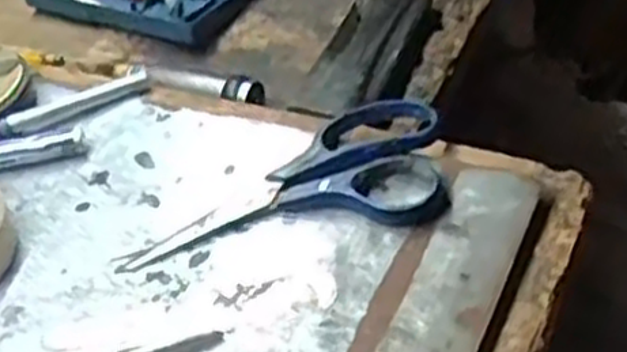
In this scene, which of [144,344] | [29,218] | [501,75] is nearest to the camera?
[144,344]

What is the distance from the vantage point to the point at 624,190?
1070mm

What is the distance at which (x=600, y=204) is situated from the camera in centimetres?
107.4

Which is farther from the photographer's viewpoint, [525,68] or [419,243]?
[525,68]

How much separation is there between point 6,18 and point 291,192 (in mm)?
338

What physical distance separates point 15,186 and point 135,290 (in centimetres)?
11.3

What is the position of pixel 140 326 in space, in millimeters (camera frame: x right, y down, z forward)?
(-82, 72, 452)

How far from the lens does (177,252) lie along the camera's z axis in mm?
485

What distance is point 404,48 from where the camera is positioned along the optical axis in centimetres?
61.7

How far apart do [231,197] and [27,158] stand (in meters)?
0.131

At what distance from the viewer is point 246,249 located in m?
0.476

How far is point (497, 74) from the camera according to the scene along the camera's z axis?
0.910 metres

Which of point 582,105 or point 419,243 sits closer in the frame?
point 419,243

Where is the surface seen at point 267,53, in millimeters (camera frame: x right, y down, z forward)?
(-31, -83, 645)

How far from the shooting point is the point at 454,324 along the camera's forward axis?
1.395ft

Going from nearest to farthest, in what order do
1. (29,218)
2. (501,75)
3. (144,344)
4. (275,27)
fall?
(144,344) < (29,218) < (275,27) < (501,75)

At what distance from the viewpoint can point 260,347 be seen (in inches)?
17.10

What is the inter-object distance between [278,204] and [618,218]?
0.706 m

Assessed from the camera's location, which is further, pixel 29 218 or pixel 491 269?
pixel 29 218

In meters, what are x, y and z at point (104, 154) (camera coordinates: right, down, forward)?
(-0.121, -0.012, 0.544)

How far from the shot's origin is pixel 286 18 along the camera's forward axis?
0.675m

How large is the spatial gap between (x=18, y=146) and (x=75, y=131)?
0.033 meters

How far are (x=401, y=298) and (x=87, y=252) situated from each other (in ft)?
0.548
